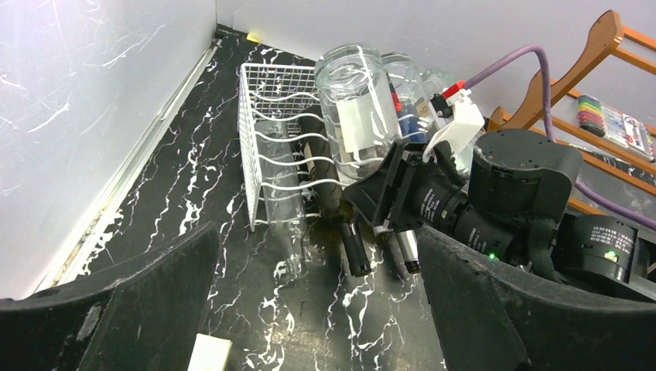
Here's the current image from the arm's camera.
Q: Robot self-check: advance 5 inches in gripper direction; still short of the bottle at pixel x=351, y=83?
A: yes
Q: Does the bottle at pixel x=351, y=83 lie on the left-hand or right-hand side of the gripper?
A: right
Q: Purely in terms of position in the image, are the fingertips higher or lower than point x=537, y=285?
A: higher
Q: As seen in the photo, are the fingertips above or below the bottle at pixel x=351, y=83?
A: below
